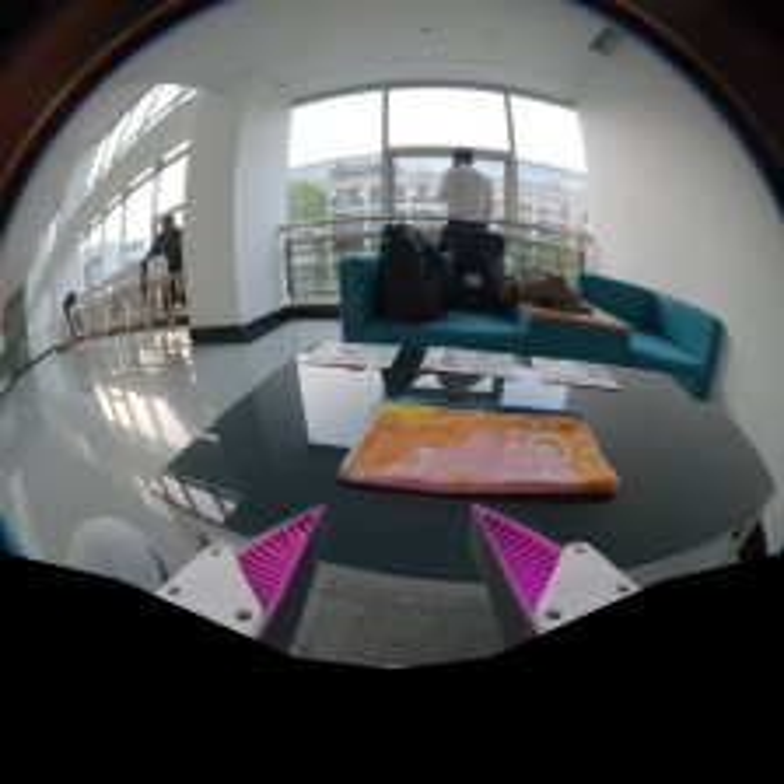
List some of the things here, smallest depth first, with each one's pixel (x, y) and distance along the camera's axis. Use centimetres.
1. orange pink folded towel: [428, 449], 38.5 cm
2. wooden side table: [596, 316], 99.5 cm
3. brown bag: [537, 285], 103.9 cm
4. teal sofa: [358, 274], 104.2 cm
5. black backpack: [411, 285], 106.1 cm
6. black backpack: [477, 260], 133.5 cm

